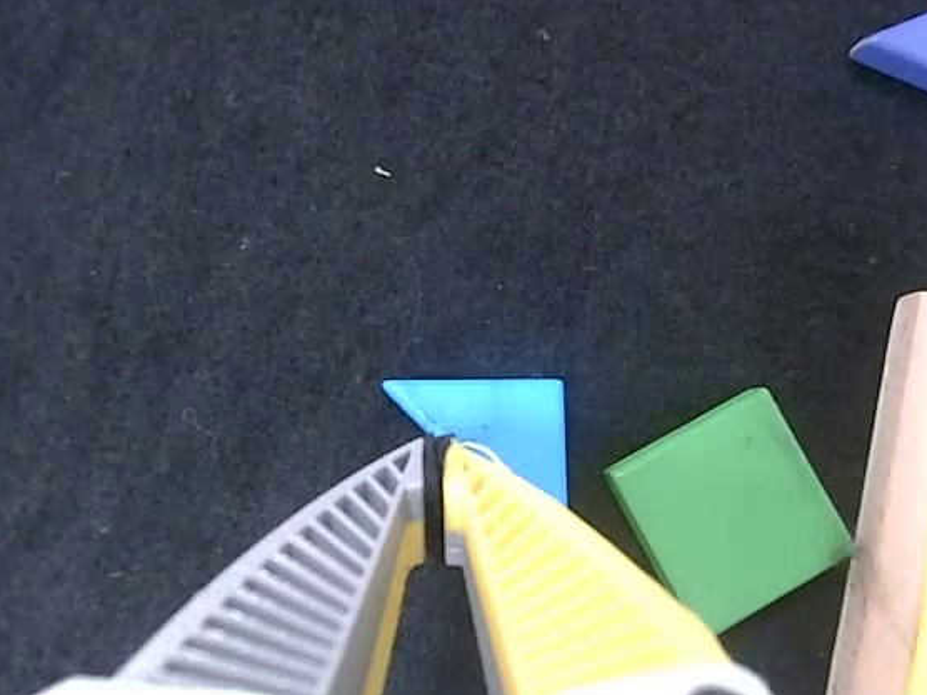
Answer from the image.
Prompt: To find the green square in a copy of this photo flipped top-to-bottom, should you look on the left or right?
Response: right

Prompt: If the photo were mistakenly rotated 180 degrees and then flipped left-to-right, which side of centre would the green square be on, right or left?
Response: right

